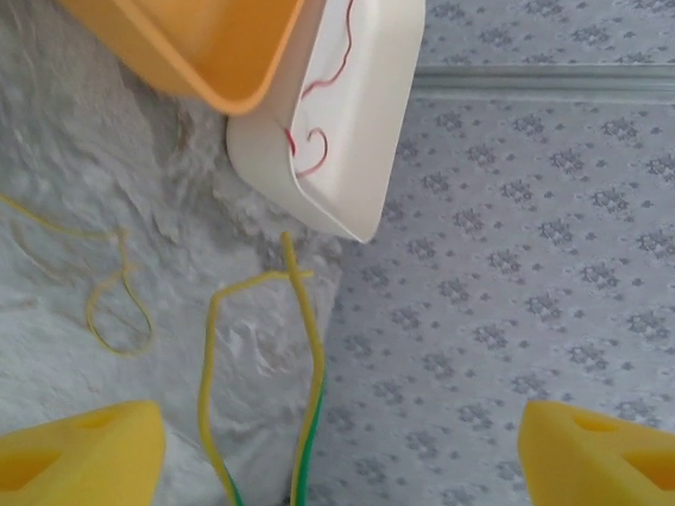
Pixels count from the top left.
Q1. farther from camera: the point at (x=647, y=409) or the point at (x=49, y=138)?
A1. The point at (x=647, y=409).

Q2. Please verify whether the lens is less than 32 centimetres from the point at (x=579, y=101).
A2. Nope.

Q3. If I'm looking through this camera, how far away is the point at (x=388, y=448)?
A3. Roughly 68.6 centimetres.

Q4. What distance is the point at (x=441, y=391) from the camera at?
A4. Roughly 68.4 centimetres.

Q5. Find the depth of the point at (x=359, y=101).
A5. Roughly 64.2 centimetres.

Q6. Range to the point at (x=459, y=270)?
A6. Roughly 72.7 centimetres.

